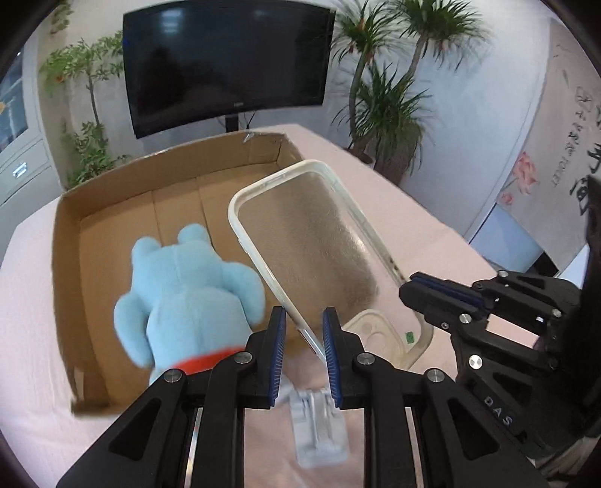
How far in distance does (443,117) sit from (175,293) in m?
1.77

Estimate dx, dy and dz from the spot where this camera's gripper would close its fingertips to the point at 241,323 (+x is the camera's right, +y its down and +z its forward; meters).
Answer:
(-0.059, 0.035, 0.094)

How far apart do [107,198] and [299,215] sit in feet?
1.20

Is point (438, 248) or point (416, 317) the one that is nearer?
point (416, 317)

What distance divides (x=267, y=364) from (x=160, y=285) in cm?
18.8

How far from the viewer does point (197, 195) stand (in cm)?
36.0

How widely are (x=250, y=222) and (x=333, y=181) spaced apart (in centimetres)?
6.2

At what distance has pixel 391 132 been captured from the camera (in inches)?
43.01

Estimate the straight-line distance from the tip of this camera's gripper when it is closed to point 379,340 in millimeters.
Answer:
58

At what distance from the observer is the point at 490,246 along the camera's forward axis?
133.6 cm

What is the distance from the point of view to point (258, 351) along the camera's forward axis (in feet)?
0.27

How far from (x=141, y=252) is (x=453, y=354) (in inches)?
18.85

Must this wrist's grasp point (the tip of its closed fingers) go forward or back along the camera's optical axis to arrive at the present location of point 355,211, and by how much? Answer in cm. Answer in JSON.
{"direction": "forward", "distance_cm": 2.4}

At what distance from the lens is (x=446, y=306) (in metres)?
0.11

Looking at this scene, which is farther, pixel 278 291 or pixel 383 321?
pixel 383 321

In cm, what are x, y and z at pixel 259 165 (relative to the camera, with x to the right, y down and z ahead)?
(-7.7, -17.2, 42.0)

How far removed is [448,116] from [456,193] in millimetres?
570

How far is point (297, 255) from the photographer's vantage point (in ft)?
0.46

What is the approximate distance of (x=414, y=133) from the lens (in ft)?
4.22

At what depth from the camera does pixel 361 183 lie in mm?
597

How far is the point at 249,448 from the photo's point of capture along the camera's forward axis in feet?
0.65

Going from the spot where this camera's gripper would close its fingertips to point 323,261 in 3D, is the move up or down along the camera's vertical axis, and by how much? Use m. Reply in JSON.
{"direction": "up", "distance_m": 0.030}

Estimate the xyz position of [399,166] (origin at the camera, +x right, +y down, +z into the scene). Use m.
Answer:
(0.743, -0.660, 1.525)

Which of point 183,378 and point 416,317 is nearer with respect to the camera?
point 183,378

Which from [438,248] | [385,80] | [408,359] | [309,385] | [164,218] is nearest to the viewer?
[408,359]

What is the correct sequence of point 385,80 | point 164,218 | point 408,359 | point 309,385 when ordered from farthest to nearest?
point 385,80, point 164,218, point 309,385, point 408,359

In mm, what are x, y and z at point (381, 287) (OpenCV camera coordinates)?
(55, 22, 148)
